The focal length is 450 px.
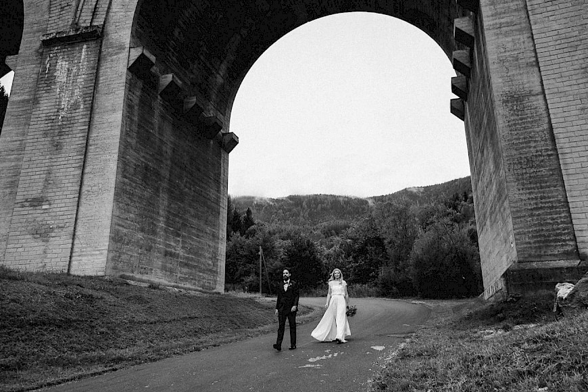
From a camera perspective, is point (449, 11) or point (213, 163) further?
point (213, 163)

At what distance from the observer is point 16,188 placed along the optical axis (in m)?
13.3

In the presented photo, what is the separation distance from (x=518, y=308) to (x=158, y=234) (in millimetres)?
10274

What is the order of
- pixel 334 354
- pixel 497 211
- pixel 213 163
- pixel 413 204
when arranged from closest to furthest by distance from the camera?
pixel 334 354, pixel 497 211, pixel 213 163, pixel 413 204

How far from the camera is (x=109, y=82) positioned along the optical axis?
13.4 metres

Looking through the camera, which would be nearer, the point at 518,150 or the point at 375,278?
the point at 518,150

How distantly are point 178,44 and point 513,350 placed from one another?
14.8 m

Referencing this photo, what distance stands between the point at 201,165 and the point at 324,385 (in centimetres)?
1324

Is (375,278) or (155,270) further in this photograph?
(375,278)

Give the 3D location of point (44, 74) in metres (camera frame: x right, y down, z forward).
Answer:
(-7.68, -3.74, 14.06)

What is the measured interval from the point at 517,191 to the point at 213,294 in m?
10.5

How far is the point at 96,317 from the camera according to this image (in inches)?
367

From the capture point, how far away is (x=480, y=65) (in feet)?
37.1

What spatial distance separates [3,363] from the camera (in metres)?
6.75

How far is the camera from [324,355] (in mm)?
6945

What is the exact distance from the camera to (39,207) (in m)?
12.7

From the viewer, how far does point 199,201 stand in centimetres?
1678

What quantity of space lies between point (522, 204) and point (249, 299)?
1097 centimetres

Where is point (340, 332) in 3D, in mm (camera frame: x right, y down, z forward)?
(890, 2579, 8491)

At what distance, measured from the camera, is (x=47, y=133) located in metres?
13.4

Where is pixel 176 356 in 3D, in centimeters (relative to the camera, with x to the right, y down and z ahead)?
(-202, 277, 790)

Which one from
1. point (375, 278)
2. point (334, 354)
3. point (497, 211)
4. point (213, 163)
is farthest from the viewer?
point (375, 278)

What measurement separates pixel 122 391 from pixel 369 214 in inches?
1926
